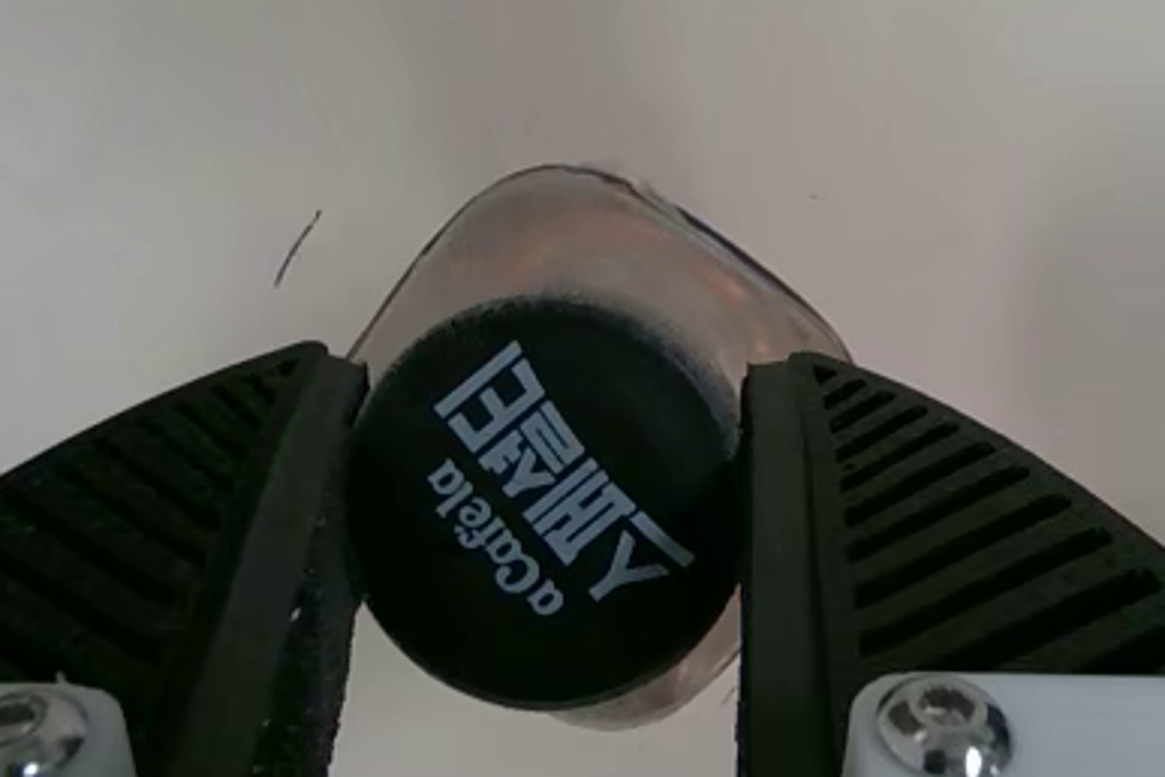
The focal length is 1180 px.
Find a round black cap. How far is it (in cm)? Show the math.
Pixel: (540, 459)
Endpoints: (543, 299), (543, 706)
Size in the image = 706 − 299 = 407 px
Real size ≈ 4.1 cm
Distance from the camera = focal length × real size / size in the image = 1180 × 4.1 / 407 = 11.9 cm
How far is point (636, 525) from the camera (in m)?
0.115
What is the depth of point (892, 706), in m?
0.069
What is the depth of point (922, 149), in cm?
29.8
